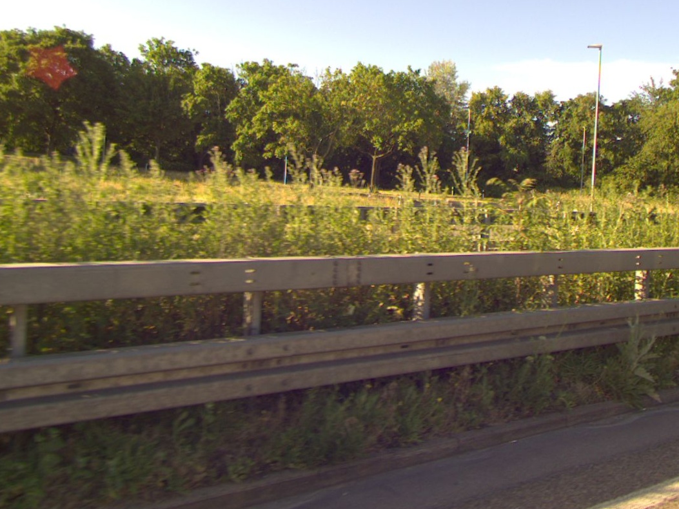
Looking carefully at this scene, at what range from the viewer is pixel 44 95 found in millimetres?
61380

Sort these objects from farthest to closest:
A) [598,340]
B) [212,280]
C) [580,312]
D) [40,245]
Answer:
[598,340] > [580,312] > [40,245] > [212,280]

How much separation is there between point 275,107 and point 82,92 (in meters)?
19.3

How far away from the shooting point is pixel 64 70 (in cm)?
6081

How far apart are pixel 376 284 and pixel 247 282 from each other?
1.31m

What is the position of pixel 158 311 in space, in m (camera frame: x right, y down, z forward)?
(-1.23, 0.37, 4.43)

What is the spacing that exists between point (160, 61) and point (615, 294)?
65.3 m

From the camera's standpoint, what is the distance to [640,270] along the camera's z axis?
597 centimetres

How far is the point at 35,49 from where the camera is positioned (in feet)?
199

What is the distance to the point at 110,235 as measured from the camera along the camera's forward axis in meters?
4.12

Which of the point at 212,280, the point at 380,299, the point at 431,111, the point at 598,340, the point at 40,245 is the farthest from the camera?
the point at 431,111

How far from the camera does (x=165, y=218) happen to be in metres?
4.85

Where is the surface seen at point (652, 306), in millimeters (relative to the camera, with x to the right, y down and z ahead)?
(2701, 425, 5418)

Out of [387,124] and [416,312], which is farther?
[387,124]

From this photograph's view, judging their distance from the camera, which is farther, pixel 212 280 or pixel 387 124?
pixel 387 124

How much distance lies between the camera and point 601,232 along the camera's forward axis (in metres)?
6.30

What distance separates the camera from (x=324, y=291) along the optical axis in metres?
4.46

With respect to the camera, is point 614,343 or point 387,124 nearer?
point 614,343

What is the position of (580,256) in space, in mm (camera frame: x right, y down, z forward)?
(2010, 18, 5239)

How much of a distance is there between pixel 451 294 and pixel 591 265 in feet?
4.35

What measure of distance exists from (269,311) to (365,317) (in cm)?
71

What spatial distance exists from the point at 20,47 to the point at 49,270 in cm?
6758

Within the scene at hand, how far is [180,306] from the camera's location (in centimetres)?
487
